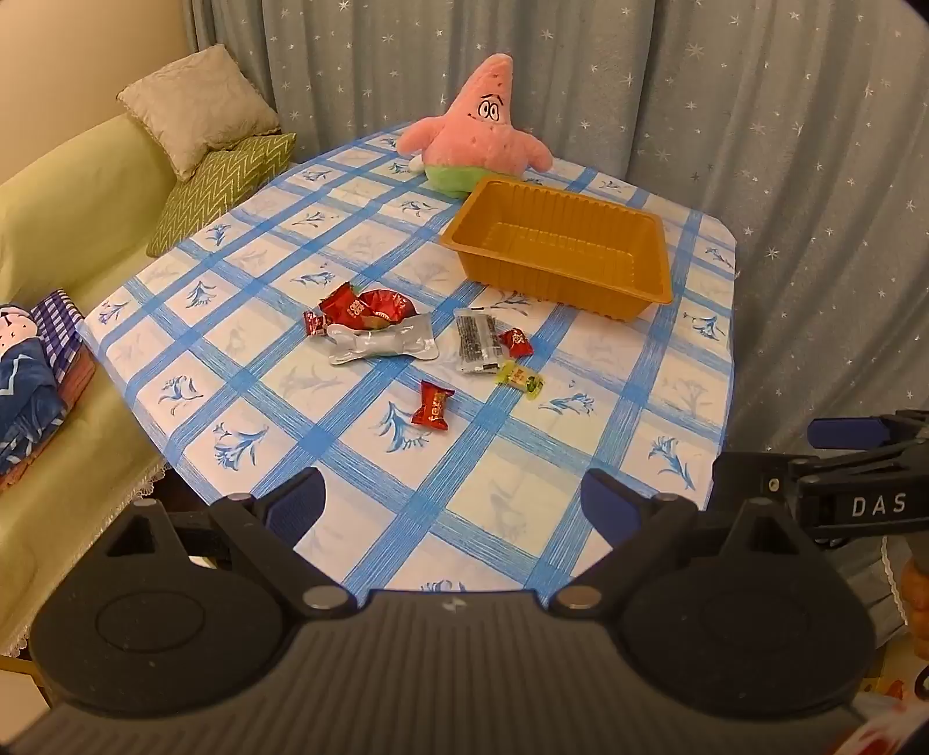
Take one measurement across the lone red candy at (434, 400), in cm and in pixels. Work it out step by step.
Physical size: about 4.1 cm
Edges: (428, 427), (439, 386)
Size in the image = sqrt((439 - 428)^2 + (427 - 386)^2) = 42 px
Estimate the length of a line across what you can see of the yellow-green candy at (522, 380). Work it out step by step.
Physical size: about 4.7 cm
Edges: (500, 369), (541, 390)
Size in the image = sqrt((541 - 500)^2 + (390 - 369)^2) = 46 px
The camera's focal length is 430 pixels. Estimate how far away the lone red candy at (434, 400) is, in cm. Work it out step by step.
Distance = focal length * physical size / size in the image = 430 * 4.1 / 42 = 42.0 cm
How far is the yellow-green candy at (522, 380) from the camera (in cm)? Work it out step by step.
Distance = focal length * physical size / size in the image = 430 * 4.7 / 46 = 43.9 cm
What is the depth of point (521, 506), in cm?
35.2
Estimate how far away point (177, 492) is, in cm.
102.3
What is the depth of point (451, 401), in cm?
42.2
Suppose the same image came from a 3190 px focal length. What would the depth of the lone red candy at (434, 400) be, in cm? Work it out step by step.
Distance = focal length * physical size / size in the image = 3190 * 4.1 / 42 = 311.4 cm
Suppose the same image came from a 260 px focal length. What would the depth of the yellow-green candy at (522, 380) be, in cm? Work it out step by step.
Distance = focal length * physical size / size in the image = 260 * 4.7 / 46 = 26.6 cm
